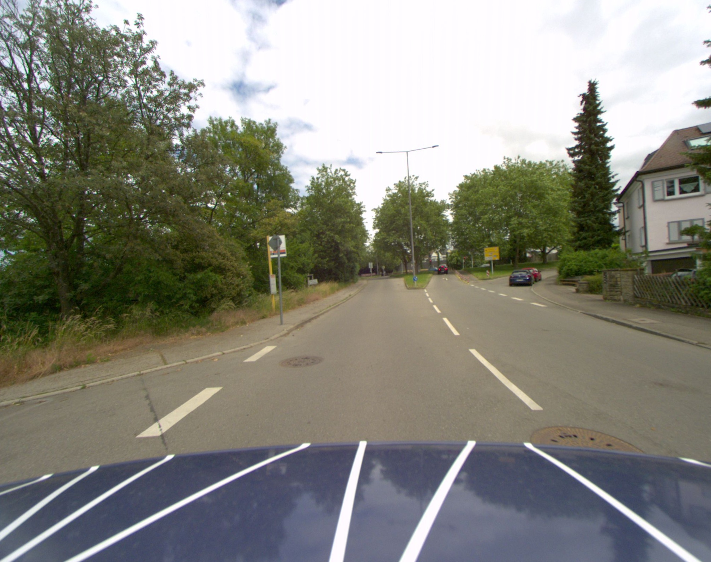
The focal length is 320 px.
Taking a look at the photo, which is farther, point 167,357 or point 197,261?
point 197,261

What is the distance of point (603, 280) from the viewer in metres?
13.9

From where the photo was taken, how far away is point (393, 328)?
32.5 feet

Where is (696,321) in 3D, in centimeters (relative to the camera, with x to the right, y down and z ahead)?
(909, 108, 829)

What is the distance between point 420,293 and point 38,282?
810 inches

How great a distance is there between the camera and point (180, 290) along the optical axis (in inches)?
406

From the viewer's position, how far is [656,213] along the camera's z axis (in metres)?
20.6

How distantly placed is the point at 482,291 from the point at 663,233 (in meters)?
11.9

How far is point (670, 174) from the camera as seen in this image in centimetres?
2018

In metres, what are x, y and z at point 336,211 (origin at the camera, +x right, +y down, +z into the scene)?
(-2.03, -7.44, 34.72)

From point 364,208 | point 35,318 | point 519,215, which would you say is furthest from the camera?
point 519,215

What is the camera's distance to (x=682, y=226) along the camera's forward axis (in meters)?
19.9

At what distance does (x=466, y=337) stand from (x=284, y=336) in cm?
507

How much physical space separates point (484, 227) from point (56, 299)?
63341 mm

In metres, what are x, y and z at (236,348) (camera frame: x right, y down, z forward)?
(-2.96, 1.69, 8.15)

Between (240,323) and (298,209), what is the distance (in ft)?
83.0

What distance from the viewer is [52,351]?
276 inches

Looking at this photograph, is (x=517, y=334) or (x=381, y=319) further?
(x=381, y=319)

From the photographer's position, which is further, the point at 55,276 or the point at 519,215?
the point at 519,215

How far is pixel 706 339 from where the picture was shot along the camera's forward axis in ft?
22.0

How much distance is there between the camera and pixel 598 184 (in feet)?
85.8

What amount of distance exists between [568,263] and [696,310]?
16.1 meters

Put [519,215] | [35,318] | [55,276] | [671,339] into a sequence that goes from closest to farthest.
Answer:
1. [671,339]
2. [55,276]
3. [35,318]
4. [519,215]
